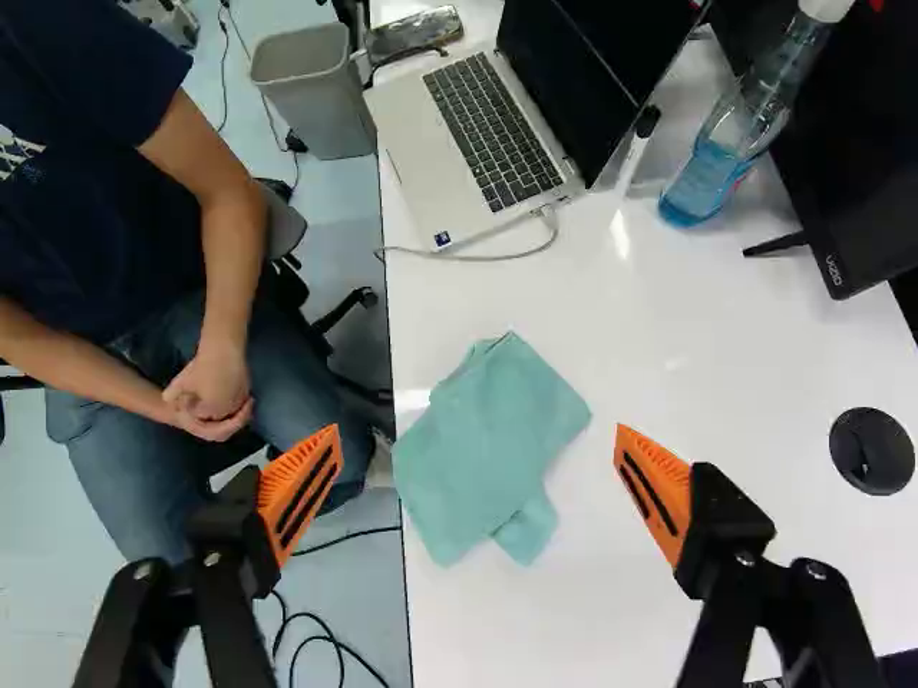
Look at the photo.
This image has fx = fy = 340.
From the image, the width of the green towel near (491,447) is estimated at 16.2 cm.
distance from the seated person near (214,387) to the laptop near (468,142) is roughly 48.4 cm
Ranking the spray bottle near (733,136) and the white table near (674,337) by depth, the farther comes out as the white table.
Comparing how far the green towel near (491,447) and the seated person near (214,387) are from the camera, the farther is the seated person.
